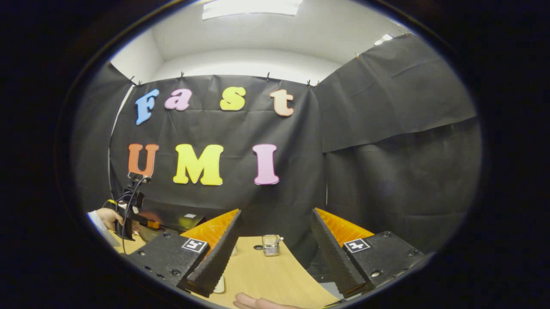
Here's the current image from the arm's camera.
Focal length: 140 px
<question>Report the depth value at the point at (306, 134). [inches] No need to be exact.</question>
<answer>41</answer>
<question>How much farther from the camera is the point at (300, 83) than the point at (248, 105) in inches? No need to be exact.</question>
<answer>6</answer>
<question>Depth reading at the point at (230, 146) in inches? No need to be exact.</question>
<answer>35</answer>
